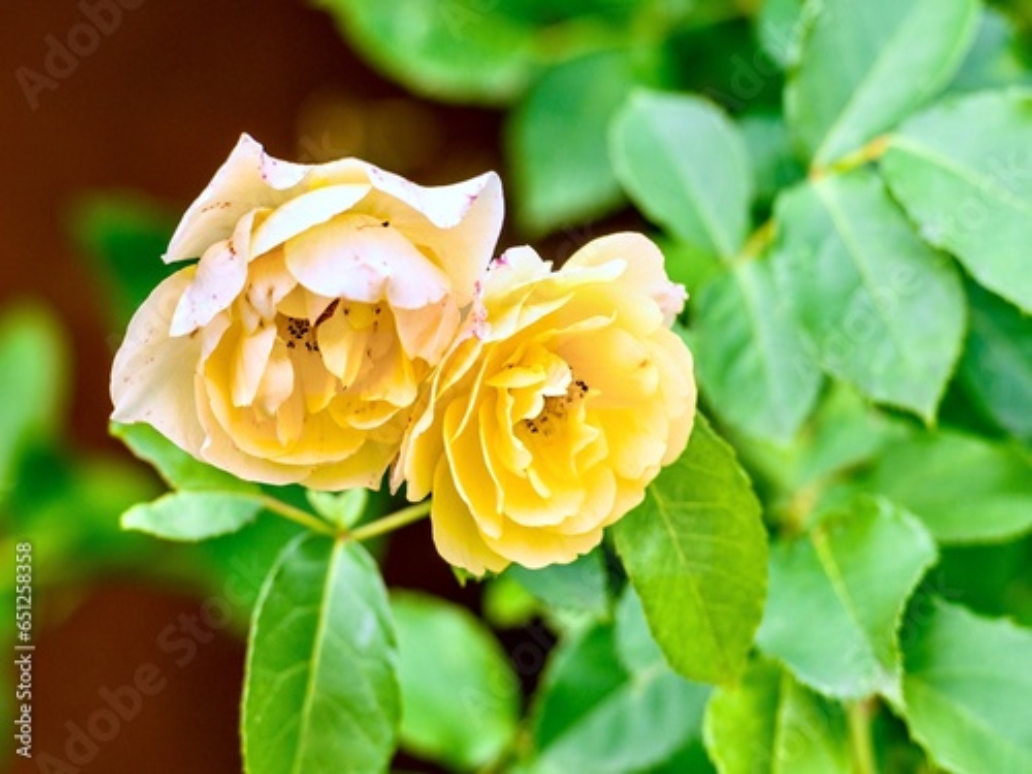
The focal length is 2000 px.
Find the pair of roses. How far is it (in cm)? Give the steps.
Pixel: (413, 356)
Edges: (157, 289), (690, 430)
Span in the image = sqrt((690 - 157)**2 + (430 - 289)**2) = 551 px
Real span ~ 11.9 cm
Depth = focal length * real span / span in the image = 2000 * 11.9 / 551 = 43.2 cm
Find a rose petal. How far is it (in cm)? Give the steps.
Pixel: (159, 370)
Edges: (157, 287), (166, 436)
Span in the image = sqrt((166 - 157)**2 + (436 - 287)**2) = 149 px
Real span ~ 3.3 cm
Depth = focal length * real span / span in the image = 2000 * 3.3 / 149 = 44.3 cm
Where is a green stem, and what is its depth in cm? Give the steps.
Pixel: (391, 521)
Edges: (349, 537), (428, 506)
Span in the image = sqrt((428 - 349)**2 + (537 - 506)**2) = 85 px
Real span ~ 2.1 cm
Depth = focal length * real span / span in the image = 2000 * 2.1 / 85 = 49.4 cm
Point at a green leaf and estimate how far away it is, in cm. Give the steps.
Pixel: (698, 560)
Edges: (698, 417), (706, 682)
Span in the image = sqrt((706 - 698)**2 + (682 - 417)**2) = 265 px
Real span ~ 6.3 cm
Depth = focal length * real span / span in the image = 2000 * 6.3 / 265 = 47.5 cm
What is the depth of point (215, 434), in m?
0.436
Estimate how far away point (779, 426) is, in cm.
56.9
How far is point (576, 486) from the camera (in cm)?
44.1
